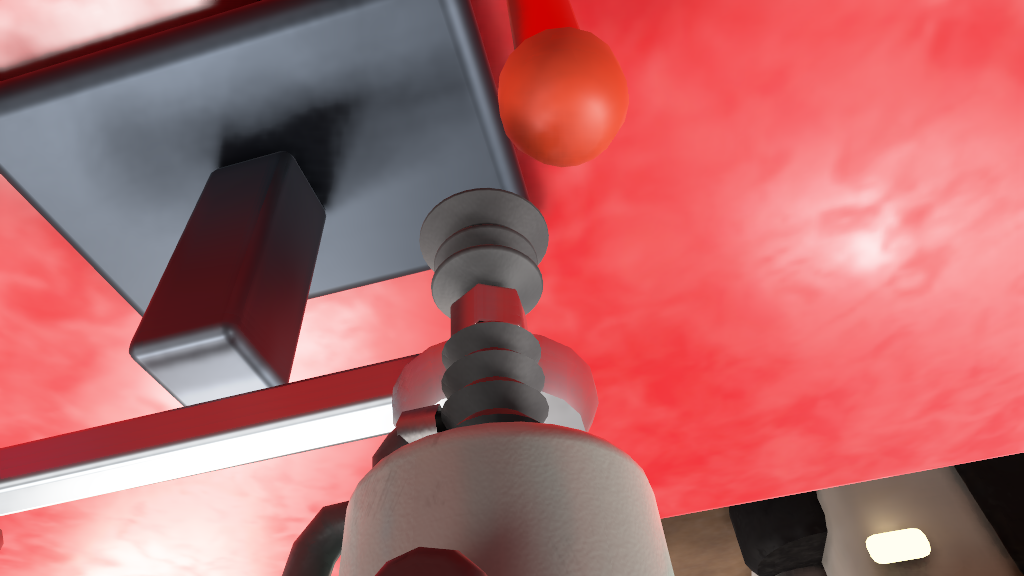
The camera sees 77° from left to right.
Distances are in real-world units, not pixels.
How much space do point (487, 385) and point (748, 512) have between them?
2.404 metres

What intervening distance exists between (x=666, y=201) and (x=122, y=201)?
0.214 meters

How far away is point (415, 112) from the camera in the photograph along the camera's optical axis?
22.0 cm

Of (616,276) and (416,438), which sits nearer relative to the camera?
(416,438)

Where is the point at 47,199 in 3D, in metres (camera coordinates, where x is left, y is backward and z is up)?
(0.169, -0.234, 0.032)

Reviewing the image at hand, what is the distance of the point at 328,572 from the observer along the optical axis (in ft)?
0.280

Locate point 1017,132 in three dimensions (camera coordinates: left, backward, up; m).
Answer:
(-0.208, -0.264, 0.064)

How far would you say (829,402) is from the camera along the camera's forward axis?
0.392m

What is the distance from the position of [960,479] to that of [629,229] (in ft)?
7.114

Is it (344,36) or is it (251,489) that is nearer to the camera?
(344,36)

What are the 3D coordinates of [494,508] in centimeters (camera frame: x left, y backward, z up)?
(0.2, -6.4, -2.2)

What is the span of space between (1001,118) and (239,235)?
29.1 centimetres

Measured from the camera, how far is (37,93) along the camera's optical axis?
0.680 ft

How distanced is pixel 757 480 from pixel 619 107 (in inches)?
15.83

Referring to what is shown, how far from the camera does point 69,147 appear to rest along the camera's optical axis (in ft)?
0.722

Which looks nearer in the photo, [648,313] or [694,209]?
[694,209]

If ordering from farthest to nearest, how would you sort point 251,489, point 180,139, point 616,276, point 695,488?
point 695,488 > point 251,489 > point 616,276 > point 180,139

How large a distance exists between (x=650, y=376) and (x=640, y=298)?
0.065m

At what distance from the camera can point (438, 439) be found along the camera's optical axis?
0.235ft

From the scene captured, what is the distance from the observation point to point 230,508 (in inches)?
16.96

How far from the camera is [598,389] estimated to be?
367 mm

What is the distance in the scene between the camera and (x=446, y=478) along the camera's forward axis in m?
0.067

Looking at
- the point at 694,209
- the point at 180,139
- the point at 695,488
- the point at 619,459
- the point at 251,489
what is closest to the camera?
the point at 619,459
